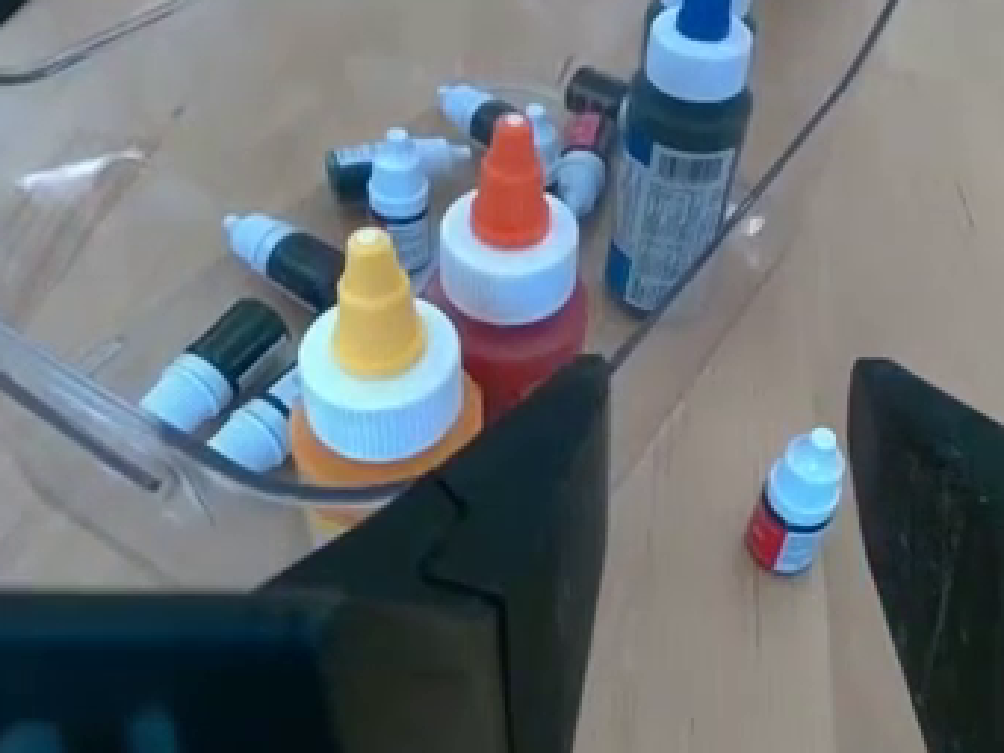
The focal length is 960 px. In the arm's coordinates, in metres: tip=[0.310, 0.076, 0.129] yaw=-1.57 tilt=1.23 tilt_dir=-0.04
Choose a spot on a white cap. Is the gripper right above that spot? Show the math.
White cap: pixel (795, 509)
Spot straight below the gripper: below the picture
Error right in the picture ≈ 0.035 m
Error up in the picture ≈ 0.065 m
Picture right, in the arm's axes = (cos(yaw), sin(yaw)) = (cos(-1.57), sin(-1.57)) = (0.001, -1.000)
Picture up, in the arm's axes = (-sin(yaw), cos(yaw)) = (1.000, 0.001)
Move = error right × picture right + error up × picture up = 0.035 × (0.001, -1.000) + 0.065 × (1.000, 0.001) = (0.065, -0.035) m
Target = tip + move = (0.310, 0.076) + (0.065, -0.035) = (0.375, 0.041) m
Length of the move = √(0.065² + (-0.035)²) = 0.074 m
Lined up (within 0.02 m)? 0.074 ≥ 0.02, so no
